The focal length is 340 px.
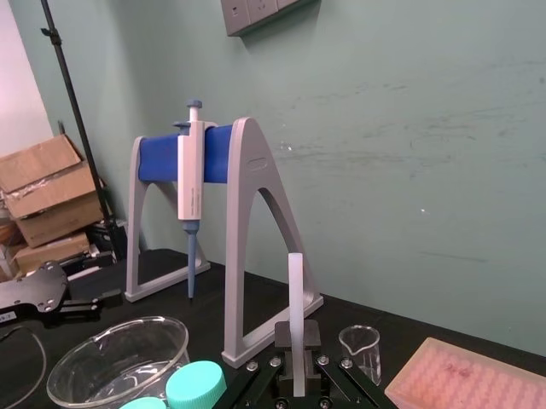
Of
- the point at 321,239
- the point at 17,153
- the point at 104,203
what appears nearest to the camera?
the point at 321,239

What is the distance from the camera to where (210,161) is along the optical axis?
1.368 feet

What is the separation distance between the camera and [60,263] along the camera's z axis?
1.313 ft

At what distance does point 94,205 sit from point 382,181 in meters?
1.516

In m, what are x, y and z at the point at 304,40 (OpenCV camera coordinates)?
(0.059, -0.362, 0.712)

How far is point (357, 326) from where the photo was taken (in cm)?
34.6

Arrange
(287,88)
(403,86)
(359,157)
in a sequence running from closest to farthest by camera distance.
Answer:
1. (403,86)
2. (359,157)
3. (287,88)

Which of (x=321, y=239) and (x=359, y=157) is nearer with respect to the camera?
(x=359, y=157)

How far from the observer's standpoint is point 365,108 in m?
0.663

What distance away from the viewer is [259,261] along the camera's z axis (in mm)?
1022

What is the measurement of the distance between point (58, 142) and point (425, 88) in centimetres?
165.1

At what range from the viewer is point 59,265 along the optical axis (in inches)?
15.49

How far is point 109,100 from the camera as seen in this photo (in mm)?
1449

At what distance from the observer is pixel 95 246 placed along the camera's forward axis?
1.698 meters

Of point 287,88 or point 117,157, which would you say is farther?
point 117,157

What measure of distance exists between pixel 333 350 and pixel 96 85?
5.226 ft

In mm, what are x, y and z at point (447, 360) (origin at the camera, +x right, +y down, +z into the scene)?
(143, 126, 278)

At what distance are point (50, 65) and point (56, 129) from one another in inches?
16.83

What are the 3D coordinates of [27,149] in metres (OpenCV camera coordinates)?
(-1.142, -0.278, 1.529)

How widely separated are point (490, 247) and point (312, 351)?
55.9cm

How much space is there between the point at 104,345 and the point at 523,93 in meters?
0.618

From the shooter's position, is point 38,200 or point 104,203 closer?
point 104,203

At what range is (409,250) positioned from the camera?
0.687 m
